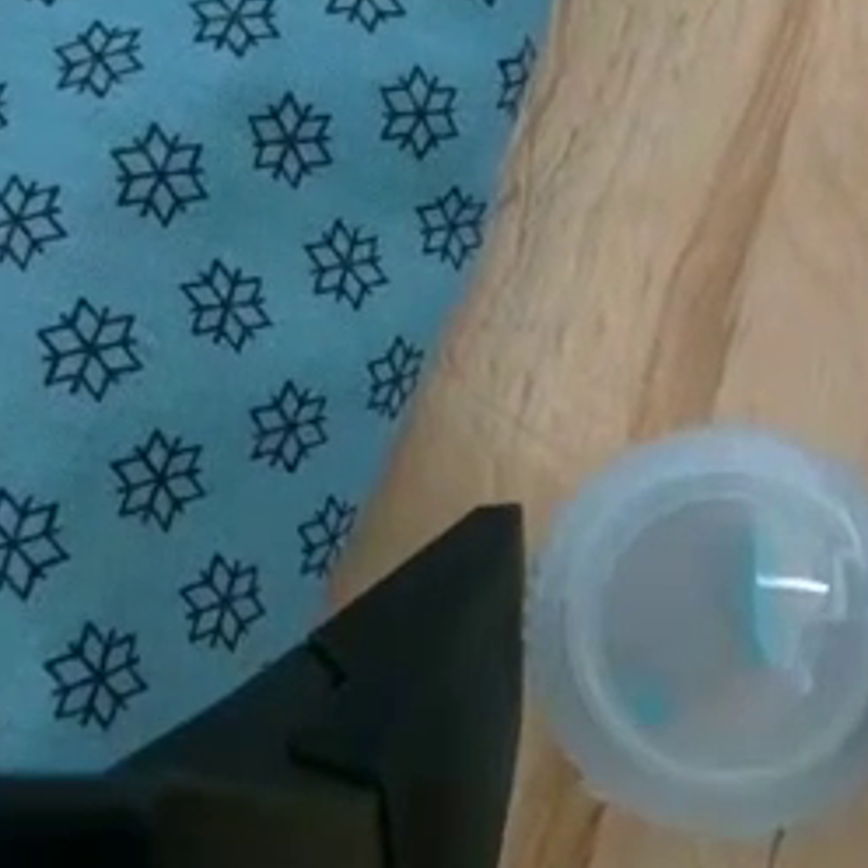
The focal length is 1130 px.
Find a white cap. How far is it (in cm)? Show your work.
Position in the image: (729, 621)
Edges: (724, 428), (724, 834)
Size in pixels = 834 - 428 = 406 px
Physical size ≈ 3.3 cm
Depth = focal length * physical size / size in pixels = 1130 * 3.3 / 406 = 9.2 cm
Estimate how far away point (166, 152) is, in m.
0.125
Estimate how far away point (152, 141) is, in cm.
12.4
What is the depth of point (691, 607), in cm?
9.3
